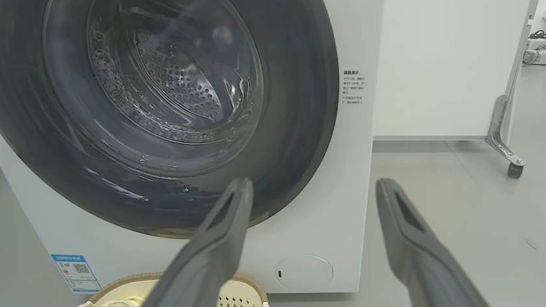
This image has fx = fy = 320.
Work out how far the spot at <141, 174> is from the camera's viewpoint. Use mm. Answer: About 491 millimeters
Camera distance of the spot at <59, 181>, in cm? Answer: About 48.4 centimeters
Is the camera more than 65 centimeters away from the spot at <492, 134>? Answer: Yes
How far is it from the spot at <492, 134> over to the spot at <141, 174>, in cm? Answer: About 115.4 centimeters
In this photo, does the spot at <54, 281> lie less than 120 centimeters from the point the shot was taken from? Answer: Yes
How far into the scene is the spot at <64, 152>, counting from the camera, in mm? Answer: About 477 millimeters
